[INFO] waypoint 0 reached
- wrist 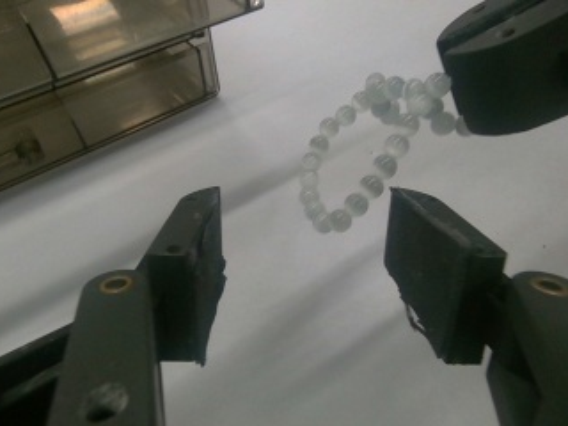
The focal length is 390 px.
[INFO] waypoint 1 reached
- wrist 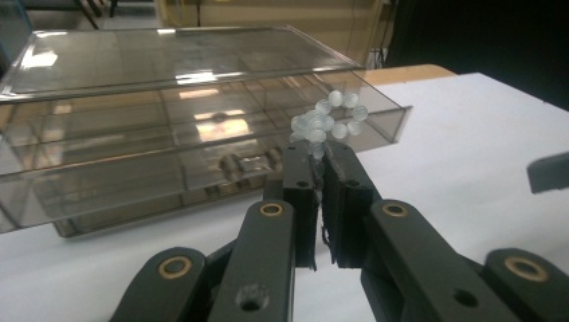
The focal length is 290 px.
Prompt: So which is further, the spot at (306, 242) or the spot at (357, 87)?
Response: The spot at (357, 87)

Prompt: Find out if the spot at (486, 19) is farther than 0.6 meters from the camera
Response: Yep

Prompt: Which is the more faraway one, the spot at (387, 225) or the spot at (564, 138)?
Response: The spot at (564, 138)

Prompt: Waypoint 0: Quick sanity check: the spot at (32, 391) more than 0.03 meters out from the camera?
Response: Yep

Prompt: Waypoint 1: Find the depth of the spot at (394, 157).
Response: ~0.322 meters

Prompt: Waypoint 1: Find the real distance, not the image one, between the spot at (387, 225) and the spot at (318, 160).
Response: ~0.040 meters

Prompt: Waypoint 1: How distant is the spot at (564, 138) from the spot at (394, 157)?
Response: ~0.271 meters

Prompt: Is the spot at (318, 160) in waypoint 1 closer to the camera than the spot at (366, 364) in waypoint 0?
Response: Yep

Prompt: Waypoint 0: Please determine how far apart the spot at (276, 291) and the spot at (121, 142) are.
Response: ~0.123 meters

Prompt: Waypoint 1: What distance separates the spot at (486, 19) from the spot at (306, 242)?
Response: ~1.434 meters

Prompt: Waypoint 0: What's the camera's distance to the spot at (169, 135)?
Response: ~0.208 meters

